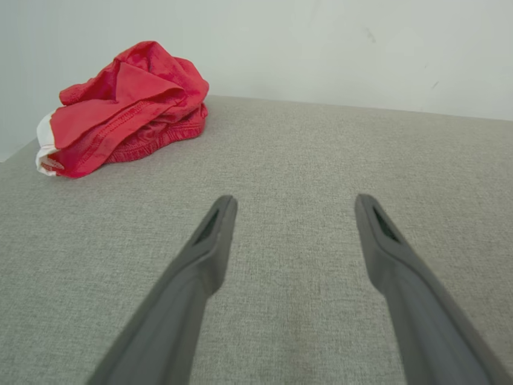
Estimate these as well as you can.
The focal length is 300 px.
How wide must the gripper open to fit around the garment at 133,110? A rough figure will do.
About 16 centimeters.

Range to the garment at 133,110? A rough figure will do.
27 centimeters.

